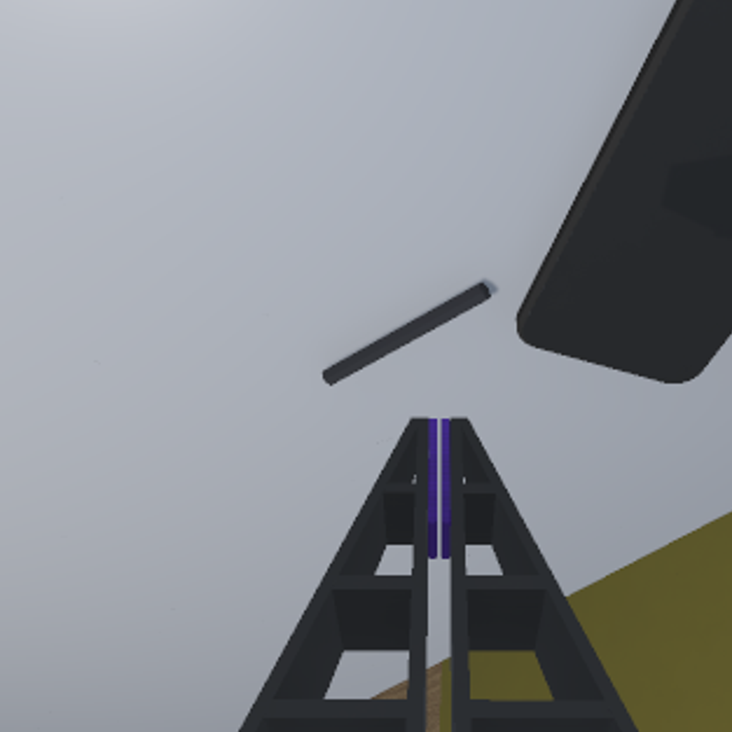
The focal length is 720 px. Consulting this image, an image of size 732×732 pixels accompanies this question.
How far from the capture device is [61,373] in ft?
0.985

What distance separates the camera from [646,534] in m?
0.332

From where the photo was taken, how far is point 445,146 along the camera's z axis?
21.1 centimetres

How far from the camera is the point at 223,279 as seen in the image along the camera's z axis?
0.845 ft

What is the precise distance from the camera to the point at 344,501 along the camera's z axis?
0.339 metres

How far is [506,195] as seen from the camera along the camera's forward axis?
8.66 inches

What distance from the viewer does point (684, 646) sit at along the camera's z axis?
679 mm

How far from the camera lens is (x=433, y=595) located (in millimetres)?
387

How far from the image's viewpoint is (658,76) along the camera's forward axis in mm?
180
